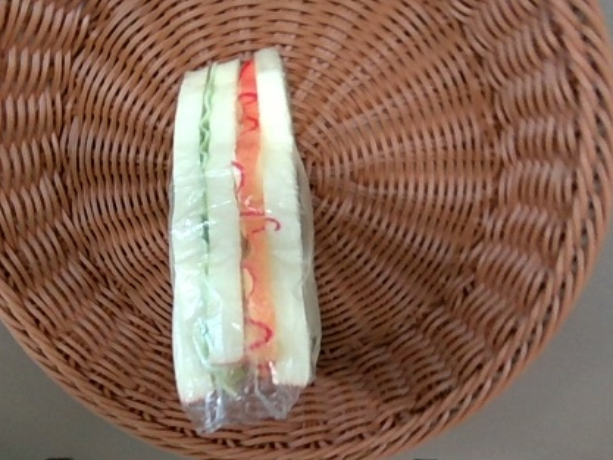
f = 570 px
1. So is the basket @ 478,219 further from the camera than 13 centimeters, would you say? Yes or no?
Yes
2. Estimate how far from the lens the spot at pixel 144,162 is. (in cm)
28.6 centimeters
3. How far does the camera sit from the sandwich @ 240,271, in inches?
8.1 inches
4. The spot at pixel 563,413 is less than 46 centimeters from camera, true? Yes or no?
Yes
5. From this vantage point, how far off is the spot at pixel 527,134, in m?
0.262 meters
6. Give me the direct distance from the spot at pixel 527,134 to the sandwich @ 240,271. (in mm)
146 millimeters
